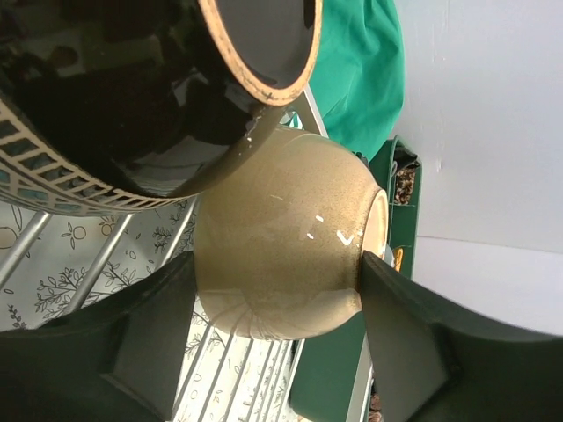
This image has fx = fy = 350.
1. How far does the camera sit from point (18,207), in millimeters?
Its depth is about 124 millimeters.
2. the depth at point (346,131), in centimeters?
About 28.7 centimeters.
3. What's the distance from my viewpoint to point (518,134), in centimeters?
40.1 centimeters, roughly.
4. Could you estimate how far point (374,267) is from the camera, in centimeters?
Maybe 12.0 centimeters.
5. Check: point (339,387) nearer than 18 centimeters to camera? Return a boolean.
False
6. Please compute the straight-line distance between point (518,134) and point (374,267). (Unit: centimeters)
Roughly 38.9 centimeters.
